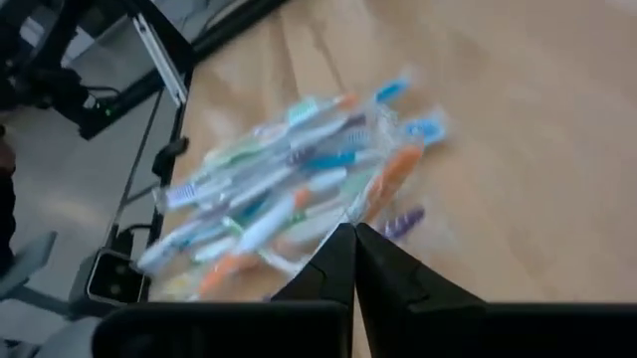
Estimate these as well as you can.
> What depth does the camera see point 163,243 at?
(A) 531 millimetres (B) 271 millimetres
B
> So how far away from us is point 127,100 in this picture?
(A) 279 millimetres (B) 604 millimetres
B
> Give the 3D distance separating point 362,95 and point 92,229.
(A) 5689 millimetres (B) 2465 millimetres (C) 3745 millimetres
B
> Is point 362,95 nearer to the point the photo was taken from than point 85,102?
(A) Yes (B) No
A
> Compute the depth of point 136,335 in camera coordinates.
(A) 35 millimetres (B) 75 millimetres (C) 334 millimetres (D) 158 millimetres
A
> how far away is point 144,101 from the camera in this shot
(A) 280 millimetres (B) 598 millimetres
B
